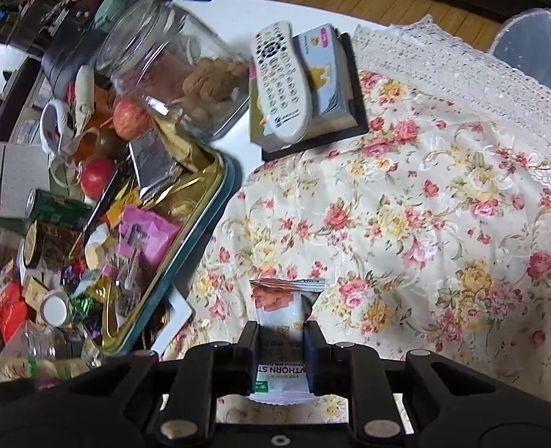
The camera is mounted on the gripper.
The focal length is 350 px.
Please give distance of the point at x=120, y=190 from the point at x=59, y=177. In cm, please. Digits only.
27.1
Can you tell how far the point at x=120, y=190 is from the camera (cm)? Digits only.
44.7
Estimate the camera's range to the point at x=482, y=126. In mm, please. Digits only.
258
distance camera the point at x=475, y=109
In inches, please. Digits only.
10.6
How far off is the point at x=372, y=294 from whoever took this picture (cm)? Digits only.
29.0
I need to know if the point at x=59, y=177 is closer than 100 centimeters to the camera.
Yes.
